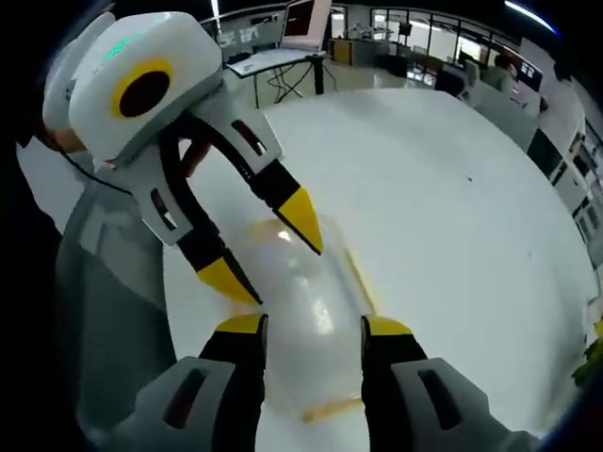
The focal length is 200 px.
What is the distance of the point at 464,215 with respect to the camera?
0.26 m

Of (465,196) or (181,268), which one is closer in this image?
(181,268)

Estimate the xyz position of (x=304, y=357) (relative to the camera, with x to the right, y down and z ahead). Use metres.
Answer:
(-0.004, 0.139, 0.186)

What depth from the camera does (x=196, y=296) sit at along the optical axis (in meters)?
0.23

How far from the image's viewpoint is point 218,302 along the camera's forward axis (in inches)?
8.88

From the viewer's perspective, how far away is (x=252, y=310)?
219 mm

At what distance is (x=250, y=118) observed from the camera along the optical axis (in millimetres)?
101

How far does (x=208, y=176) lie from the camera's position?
0.36 metres

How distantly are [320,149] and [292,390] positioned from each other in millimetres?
394

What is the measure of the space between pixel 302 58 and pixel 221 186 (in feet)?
1.48

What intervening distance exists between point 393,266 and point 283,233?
15.3 centimetres

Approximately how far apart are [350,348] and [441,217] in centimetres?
23.8

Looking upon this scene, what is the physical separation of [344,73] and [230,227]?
3958mm

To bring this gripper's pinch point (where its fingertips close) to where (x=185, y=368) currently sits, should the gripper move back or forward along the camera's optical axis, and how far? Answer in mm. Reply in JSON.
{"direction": "back", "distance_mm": 79}

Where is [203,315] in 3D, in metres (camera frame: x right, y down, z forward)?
(-0.137, 0.112, 0.216)

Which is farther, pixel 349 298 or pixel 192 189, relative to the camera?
pixel 192 189

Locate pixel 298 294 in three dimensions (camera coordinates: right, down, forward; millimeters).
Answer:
(-12, 75, 226)

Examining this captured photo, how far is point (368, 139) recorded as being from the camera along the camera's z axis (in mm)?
383

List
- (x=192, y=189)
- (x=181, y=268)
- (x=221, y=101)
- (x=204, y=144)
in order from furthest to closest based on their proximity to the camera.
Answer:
(x=192, y=189) > (x=181, y=268) > (x=204, y=144) > (x=221, y=101)

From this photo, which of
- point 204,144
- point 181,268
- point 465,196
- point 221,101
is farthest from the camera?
point 465,196

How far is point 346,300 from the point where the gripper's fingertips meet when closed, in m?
0.10

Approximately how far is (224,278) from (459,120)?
803 millimetres

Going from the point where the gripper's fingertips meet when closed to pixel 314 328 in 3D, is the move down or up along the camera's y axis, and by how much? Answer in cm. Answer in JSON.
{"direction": "down", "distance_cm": 5.4}

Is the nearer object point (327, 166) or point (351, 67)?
point (327, 166)

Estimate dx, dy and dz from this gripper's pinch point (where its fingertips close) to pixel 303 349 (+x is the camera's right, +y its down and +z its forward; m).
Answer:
(-0.016, 0.076, 0.063)

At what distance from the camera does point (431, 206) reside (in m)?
0.28

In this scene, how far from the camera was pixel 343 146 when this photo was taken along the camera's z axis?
0.37 meters
